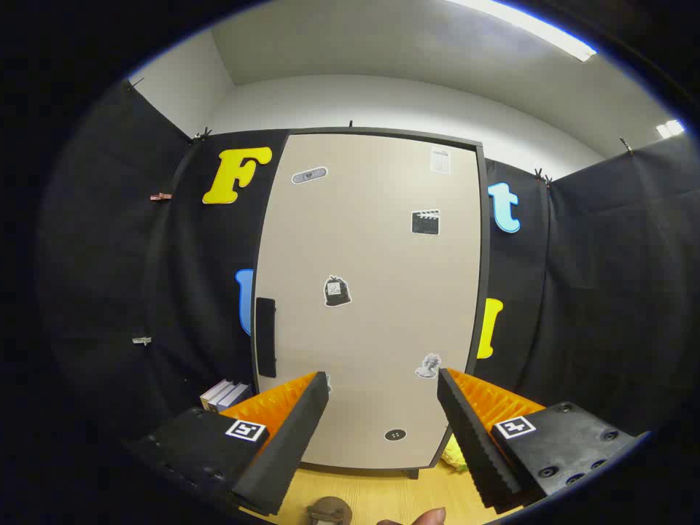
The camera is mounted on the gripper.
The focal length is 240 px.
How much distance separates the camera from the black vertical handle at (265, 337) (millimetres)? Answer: 363
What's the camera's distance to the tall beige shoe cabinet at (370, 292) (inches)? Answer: 14
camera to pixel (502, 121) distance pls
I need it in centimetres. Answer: 107
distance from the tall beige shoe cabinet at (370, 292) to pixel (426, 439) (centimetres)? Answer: 37
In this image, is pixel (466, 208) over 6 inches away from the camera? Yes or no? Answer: yes
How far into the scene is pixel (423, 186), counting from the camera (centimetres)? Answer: 36
